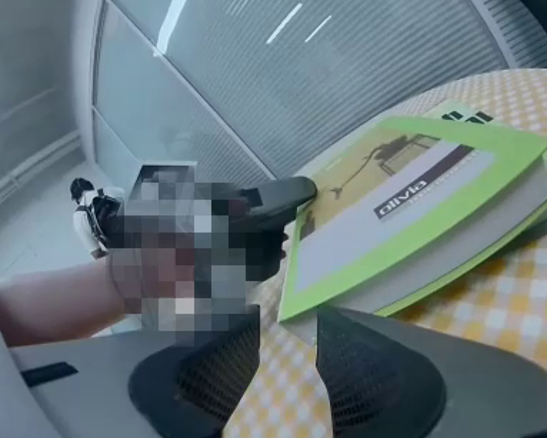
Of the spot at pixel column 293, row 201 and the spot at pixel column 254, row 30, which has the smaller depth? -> spot at pixel column 293, row 201
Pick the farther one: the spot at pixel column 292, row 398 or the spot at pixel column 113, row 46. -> spot at pixel column 113, row 46
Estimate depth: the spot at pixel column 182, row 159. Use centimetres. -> 139.9
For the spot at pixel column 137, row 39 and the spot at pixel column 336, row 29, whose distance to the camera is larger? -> spot at pixel column 137, row 39
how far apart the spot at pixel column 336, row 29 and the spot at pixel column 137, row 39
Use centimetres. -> 112.3
